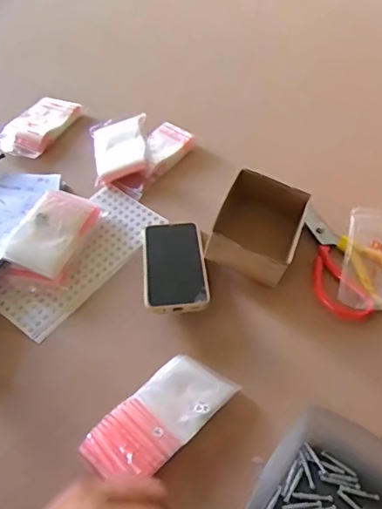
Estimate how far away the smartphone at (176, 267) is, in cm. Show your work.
Opposite edges: (176, 223), (176, 311)
True span parallel to the image plane ~ 11.3 cm
Apparent span = 311 - 223 = 88 px
Focal length ~ 510 px
Depth = focal length * true span / apparent span = 510 * 11.3 / 88 = 65.5 cm
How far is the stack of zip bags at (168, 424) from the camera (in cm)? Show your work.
Opposite edges: (98, 474), (210, 369)
True span parallel to the image plane ~ 16.0 cm
Apparent span = sqrt((210 - 98)**2 + (474 - 369)**2) = 154 px
Depth = focal length * true span / apparent span = 510 * 16.0 / 154 = 53.0 cm
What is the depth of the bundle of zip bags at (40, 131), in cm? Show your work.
Opposite edges: (7, 154), (63, 100)
True span parallel to the image plane ~ 13.3 cm
Apparent span = sqrt((63 - 7)**2 + (154 - 100)**2) = 78 px
Depth = focal length * true span / apparent span = 510 * 13.3 / 78 = 87.0 cm
